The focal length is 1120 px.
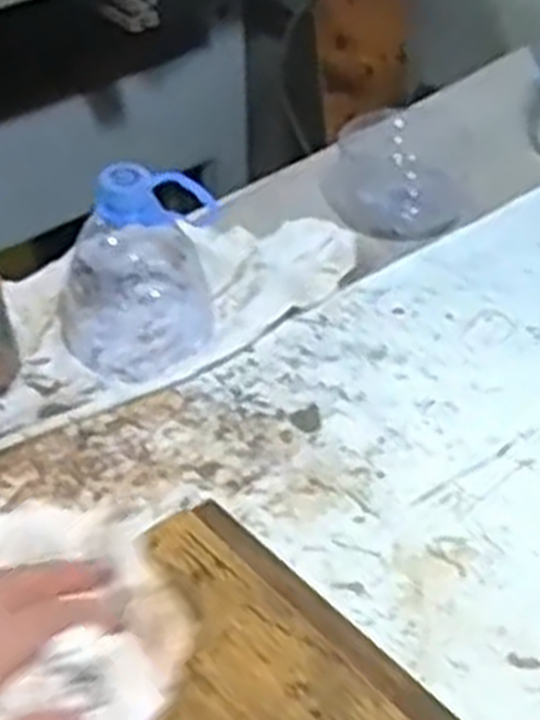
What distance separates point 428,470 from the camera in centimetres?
70.9

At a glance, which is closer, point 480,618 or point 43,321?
point 480,618

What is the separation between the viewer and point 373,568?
2.109 ft

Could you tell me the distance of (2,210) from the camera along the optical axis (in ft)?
6.351

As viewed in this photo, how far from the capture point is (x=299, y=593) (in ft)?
1.662

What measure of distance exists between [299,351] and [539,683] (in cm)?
30.9

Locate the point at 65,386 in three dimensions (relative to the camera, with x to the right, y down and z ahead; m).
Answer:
(-0.137, 0.019, 0.774)

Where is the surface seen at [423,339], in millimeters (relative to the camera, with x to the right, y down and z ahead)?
(111, -15, 812)

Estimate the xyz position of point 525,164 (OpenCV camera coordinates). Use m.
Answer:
(0.244, -0.185, 1.083)

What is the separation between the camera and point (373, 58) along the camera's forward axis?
1.793 meters

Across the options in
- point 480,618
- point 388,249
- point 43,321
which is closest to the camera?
point 480,618

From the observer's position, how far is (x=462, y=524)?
0.671 meters

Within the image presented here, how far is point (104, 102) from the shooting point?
1977mm

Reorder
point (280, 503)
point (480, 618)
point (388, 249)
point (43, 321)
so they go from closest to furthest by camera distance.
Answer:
point (480, 618)
point (280, 503)
point (43, 321)
point (388, 249)

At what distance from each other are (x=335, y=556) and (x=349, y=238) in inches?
12.62

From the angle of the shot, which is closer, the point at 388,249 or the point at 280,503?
the point at 280,503

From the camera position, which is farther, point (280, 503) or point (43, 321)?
point (43, 321)

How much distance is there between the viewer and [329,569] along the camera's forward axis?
2.099ft

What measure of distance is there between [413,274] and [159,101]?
49.38 inches

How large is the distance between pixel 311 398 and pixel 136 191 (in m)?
0.173

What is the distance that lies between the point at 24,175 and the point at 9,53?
0.184 metres

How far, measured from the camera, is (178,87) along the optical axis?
6.683 feet

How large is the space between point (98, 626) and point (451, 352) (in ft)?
1.423
